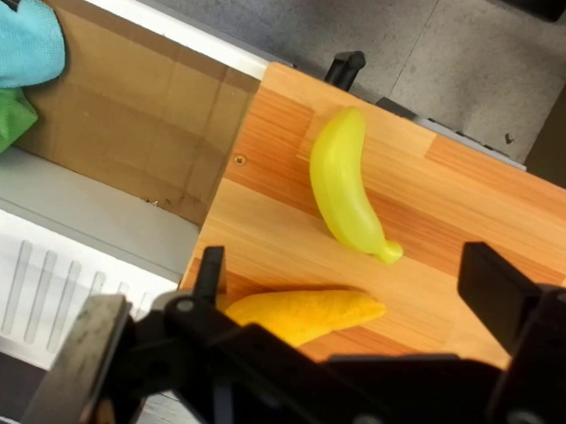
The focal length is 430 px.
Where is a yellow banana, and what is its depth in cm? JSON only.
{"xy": [348, 214], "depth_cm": 25.1}
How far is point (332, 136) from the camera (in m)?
0.237
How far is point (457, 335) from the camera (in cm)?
30.0
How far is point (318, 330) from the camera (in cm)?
27.7
